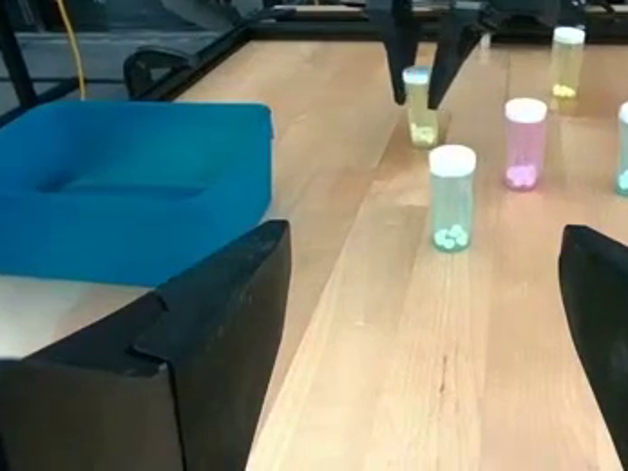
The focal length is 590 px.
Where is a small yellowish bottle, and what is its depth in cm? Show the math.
Position in the image: (569, 84)
Edges: (564, 99), (569, 28)
Size in pixels = √((569 - 564)² + (99 - 28)²) = 71 px
Physical size ≈ 6.9 cm
Depth = focal length · physical size / size in pixels = 590 · 6.9 / 71 = 57.3 cm
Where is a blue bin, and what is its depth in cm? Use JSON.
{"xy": [154, 205], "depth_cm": 31.0}
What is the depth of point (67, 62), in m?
3.257
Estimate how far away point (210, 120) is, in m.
0.416
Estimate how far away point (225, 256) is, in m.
0.088
